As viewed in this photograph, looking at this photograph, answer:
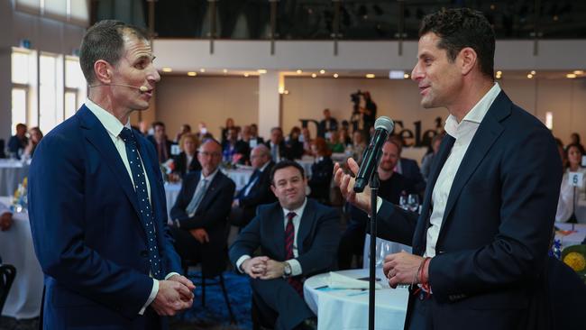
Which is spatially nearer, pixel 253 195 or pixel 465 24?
pixel 465 24

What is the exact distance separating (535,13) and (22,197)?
1434 cm

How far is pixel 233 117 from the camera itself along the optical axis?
25281 millimetres

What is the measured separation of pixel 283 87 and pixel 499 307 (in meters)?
21.9

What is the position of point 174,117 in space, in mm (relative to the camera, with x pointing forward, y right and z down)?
(25406, -3798, -1516)

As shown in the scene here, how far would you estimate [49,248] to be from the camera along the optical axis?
7.17ft

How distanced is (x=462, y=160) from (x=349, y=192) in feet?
1.28

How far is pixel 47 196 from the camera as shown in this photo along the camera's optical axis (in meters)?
2.19

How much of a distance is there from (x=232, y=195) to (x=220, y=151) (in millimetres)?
991

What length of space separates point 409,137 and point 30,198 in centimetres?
2096

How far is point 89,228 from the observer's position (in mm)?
2271

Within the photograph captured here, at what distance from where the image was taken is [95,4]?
20.4 m

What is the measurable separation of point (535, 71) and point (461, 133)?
17789mm

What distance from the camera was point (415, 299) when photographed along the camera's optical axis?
232 centimetres

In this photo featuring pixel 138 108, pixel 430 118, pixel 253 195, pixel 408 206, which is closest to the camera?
pixel 138 108

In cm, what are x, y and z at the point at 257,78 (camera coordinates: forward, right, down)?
(2545, -114, -276)

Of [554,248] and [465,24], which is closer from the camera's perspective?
[465,24]

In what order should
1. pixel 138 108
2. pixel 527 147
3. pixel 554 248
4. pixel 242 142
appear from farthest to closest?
pixel 242 142 → pixel 554 248 → pixel 138 108 → pixel 527 147

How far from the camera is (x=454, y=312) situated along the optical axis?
6.97 ft

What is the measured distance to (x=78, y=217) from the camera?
7.31 ft

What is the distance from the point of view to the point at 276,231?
15.9 ft

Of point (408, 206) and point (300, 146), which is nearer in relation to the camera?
point (408, 206)

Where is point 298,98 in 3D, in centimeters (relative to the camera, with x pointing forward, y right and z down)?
(2441, 18, -204)
